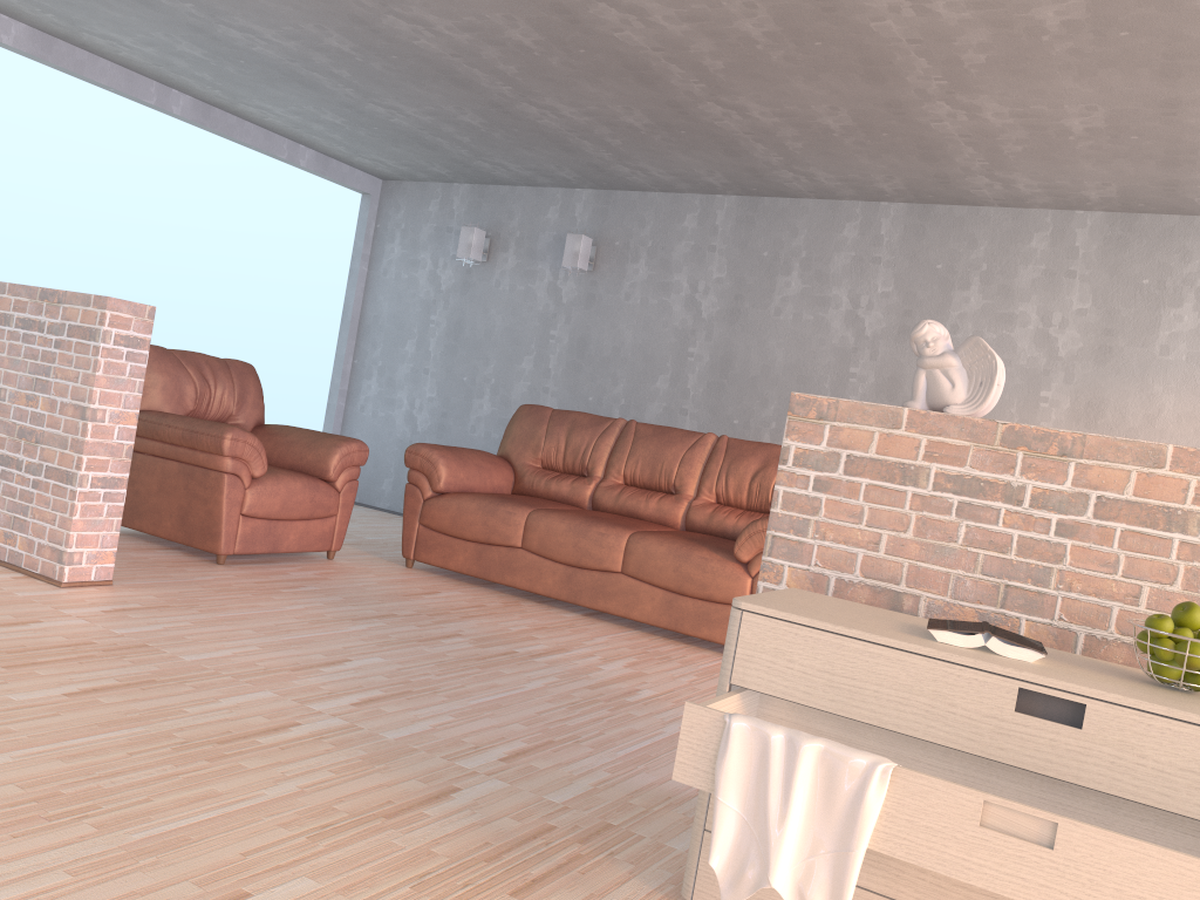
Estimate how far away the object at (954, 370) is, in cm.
237.7
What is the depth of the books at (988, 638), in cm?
195.5
